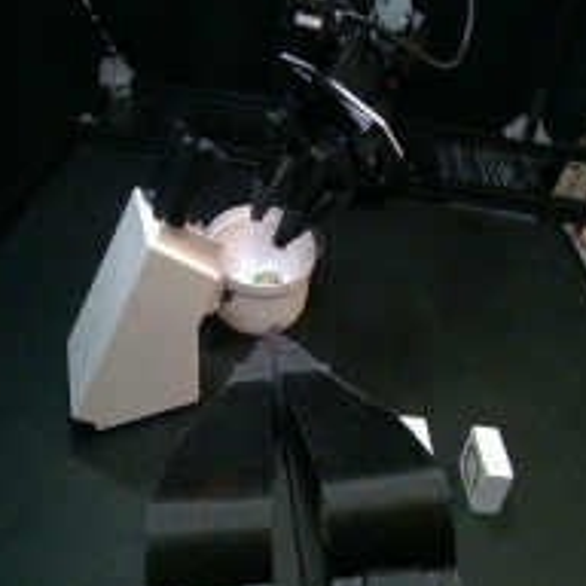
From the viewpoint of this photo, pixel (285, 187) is 0.439 metres away.
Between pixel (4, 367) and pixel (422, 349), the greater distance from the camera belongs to pixel (422, 349).
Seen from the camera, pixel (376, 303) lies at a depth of 0.564 metres.
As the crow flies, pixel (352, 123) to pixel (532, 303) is 0.325 metres.
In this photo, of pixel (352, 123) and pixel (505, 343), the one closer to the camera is pixel (352, 123).
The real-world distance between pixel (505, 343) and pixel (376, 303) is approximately 0.143 metres.
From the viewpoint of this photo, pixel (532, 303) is 0.593 metres away.
